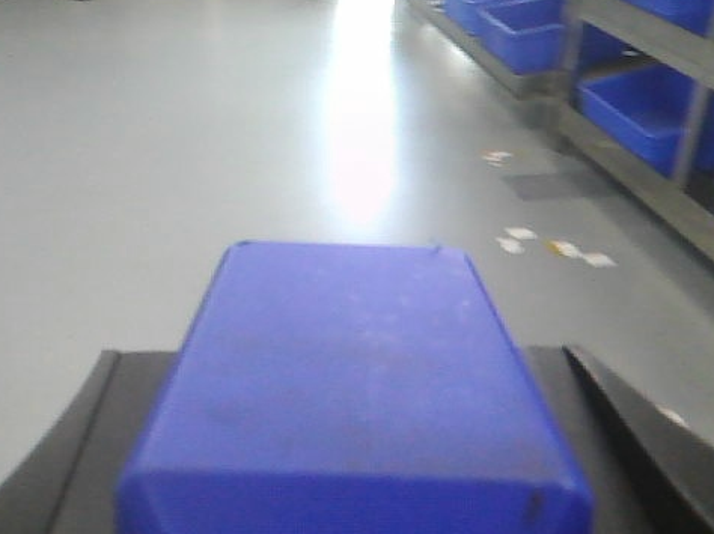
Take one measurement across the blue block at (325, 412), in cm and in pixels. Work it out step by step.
True span ≈ 4.1 cm
Endpoints: (152, 412), (547, 412)
Span in the image = 547 − 152 = 395 px
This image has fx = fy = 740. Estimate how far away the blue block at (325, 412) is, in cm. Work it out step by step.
Distance from the camera = focal length × true span ÷ span in the image = 740 × 4.1 ÷ 395 = 7.7 cm
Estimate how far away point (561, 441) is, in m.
0.075
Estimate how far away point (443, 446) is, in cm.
7.2
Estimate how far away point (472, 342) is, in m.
0.090
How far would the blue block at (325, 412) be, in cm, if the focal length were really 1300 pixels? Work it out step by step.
Distance from the camera = focal length × true span ÷ span in the image = 1300 × 4.1 ÷ 395 = 13.5 cm
